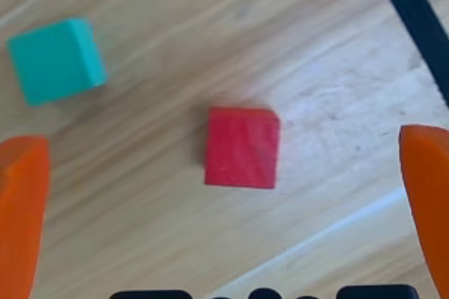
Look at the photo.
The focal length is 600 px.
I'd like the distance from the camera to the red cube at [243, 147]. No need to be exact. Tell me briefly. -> Maybe 330 mm.
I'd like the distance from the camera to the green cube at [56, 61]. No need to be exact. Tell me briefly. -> Maybe 326 mm.
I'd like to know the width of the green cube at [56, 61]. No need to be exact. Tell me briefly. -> The green cube at [56, 61]: about 50 mm.
